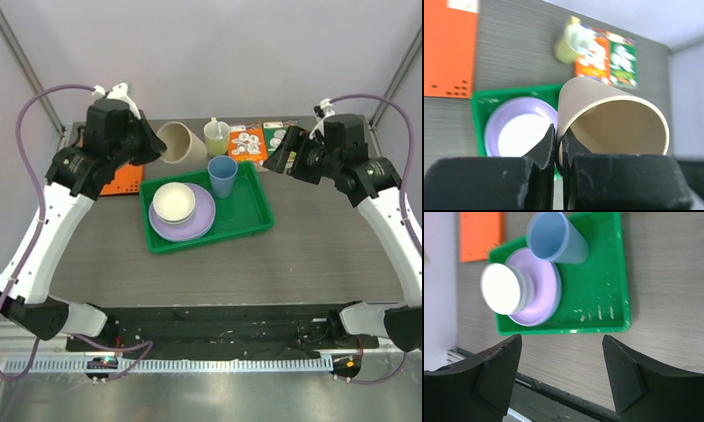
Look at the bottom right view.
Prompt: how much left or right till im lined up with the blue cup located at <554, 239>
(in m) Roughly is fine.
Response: 0.02 m to the left

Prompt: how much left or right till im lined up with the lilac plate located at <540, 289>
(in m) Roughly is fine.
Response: 0.06 m to the left

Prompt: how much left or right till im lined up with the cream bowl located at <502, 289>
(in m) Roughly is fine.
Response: 0.14 m to the left

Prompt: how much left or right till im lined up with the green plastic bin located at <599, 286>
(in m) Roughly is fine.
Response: 0.08 m to the right

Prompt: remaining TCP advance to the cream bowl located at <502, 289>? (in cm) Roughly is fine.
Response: around 22 cm

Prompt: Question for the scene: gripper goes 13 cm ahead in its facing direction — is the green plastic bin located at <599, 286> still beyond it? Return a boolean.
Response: true

